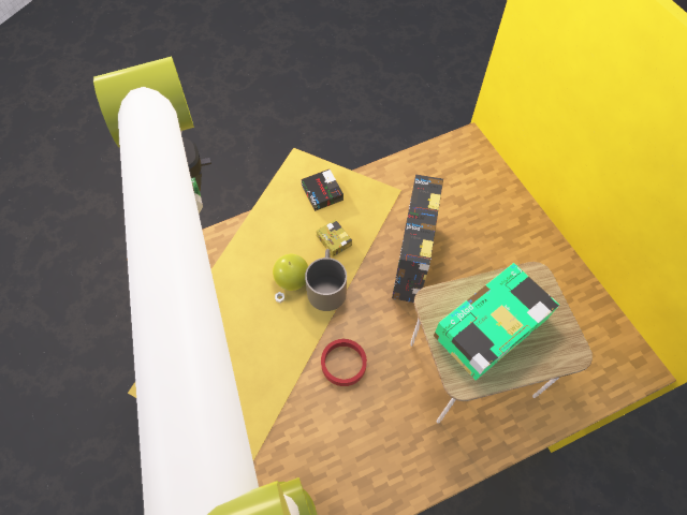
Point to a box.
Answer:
(418, 237)

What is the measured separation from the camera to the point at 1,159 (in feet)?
7.722

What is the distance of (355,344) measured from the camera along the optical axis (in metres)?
1.149

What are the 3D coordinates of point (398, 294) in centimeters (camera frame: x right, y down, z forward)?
(11.5, 7.8, 120.0)

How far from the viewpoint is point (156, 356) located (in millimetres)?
394

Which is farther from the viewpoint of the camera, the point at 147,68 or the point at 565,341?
the point at 565,341

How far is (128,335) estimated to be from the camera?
1.983m

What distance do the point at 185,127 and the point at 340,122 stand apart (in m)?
1.780

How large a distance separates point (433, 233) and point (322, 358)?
0.330 meters

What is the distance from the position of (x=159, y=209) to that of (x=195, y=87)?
2.226m

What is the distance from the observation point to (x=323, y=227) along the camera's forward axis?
1.275 metres

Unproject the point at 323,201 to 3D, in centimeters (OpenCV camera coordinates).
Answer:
(-4.6, -13.0, 130.7)

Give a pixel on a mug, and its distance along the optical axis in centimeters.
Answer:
[325, 282], 123.4 centimeters

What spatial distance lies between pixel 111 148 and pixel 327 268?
62.74 inches

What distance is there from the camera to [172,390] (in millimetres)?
372

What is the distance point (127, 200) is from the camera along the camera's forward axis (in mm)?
546

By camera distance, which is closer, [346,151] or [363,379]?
[363,379]

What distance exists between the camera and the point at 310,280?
3.990ft
